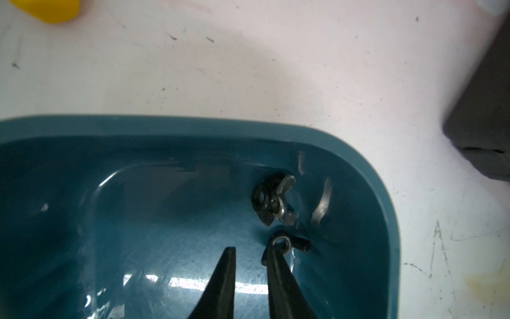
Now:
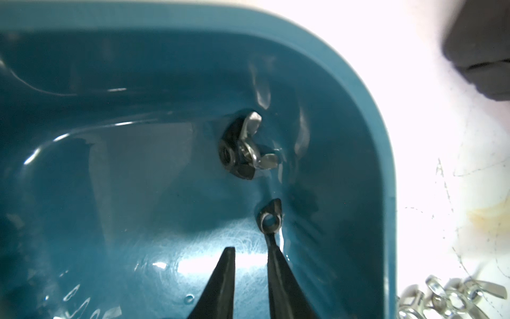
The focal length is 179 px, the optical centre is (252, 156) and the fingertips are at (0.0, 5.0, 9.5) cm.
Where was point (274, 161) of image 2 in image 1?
[293, 220]
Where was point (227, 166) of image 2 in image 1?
[255, 207]
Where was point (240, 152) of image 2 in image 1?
[270, 201]
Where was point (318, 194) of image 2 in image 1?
[332, 246]
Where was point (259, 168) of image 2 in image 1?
[280, 221]
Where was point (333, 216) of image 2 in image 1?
[344, 268]
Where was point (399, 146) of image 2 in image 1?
[401, 206]
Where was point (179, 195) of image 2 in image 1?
[210, 226]
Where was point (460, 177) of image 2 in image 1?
[457, 242]
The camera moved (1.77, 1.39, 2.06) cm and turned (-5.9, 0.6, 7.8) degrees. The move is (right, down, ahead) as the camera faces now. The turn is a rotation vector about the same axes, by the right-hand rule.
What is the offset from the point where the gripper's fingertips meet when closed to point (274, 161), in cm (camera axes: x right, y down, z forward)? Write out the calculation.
Same point in image 1: (293, 220)
Lens distortion: small, but non-square pixels can throw off triangulation
Estimated depth ≈ 10.7 cm
Right of the camera = (x - centre x) × depth / focal length = (274 - 252) × 10.7 / 179 = 1.3 cm
Down from the camera = (y - centre y) × depth / focal length = (161 - 156) × 10.7 / 179 = 0.3 cm
From the fingertips = (right, down, depth) - fingertips = (1.3, 0.3, 10.7) - (0.0, 5.0, 9.5) = (1.3, -4.7, 1.2) cm
Would closing now pinch that exact spot? no
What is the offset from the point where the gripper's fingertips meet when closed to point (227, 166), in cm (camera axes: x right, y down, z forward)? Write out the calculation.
Same point in image 1: (255, 207)
Lens distortion: small
With the camera's turn undone = (255, 207) rotated by (5.9, -0.6, -7.8) degrees = (259, 187)
Parallax in x = 259 - 227 = 32 px
Pixels from centre = 259 - 252 = 7 px
Depth = (focal length × move right - pixels from centre × move ahead) / parallax = (179 × 1.77 - 7 × 2.06) / 32 = (316.83 - 14.42) / 32 = 302.41 / 32 = 9.5 cm
Right of the camera = (x - centre x) × depth / focal length = (227 - 252) × 9.5 / 179 = -1.3 cm
Down from the camera = (y - centre y) × depth / focal length = (166 - 156) × 9.5 / 179 = 0.5 cm
From the fingertips = (right, down, depth) - fingertips = (-1.3, 0.5, 9.5) - (0.0, 5.0, 9.5) = (-1.3, -4.5, 0.0) cm
Would closing now pinch that exact spot? no
